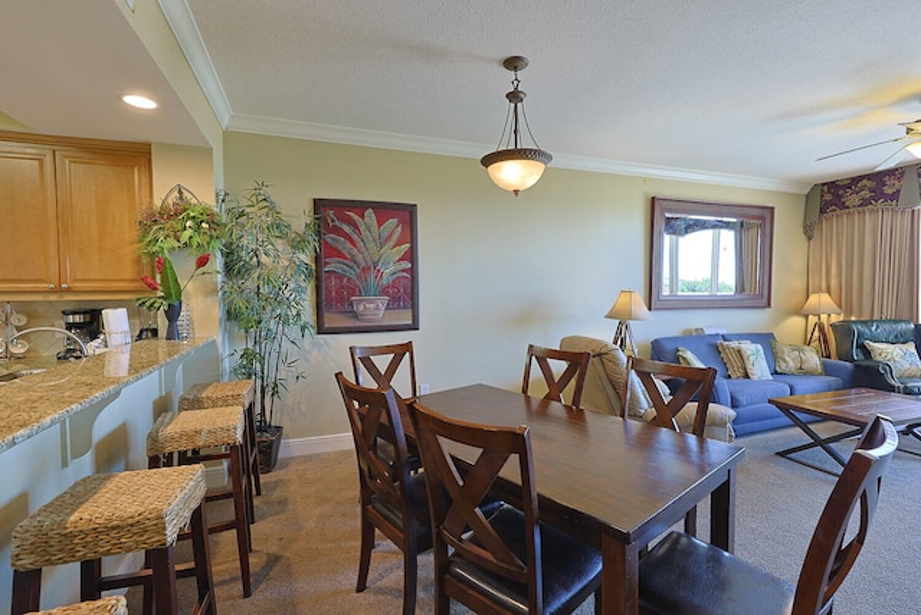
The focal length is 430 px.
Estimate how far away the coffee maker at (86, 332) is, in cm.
286.5
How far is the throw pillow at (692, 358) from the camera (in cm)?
399.2
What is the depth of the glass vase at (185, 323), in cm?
275.6
